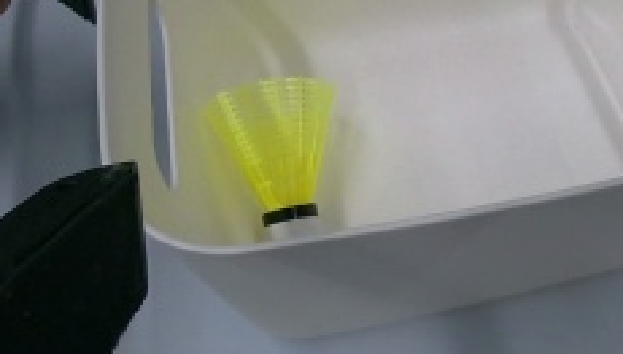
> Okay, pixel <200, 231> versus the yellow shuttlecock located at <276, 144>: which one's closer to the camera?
Closer: pixel <200, 231>
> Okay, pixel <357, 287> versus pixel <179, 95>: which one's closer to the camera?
Closer: pixel <357, 287>
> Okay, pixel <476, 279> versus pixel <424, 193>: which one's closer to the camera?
Closer: pixel <476, 279>
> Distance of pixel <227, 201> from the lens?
It's about 25.8 cm away.
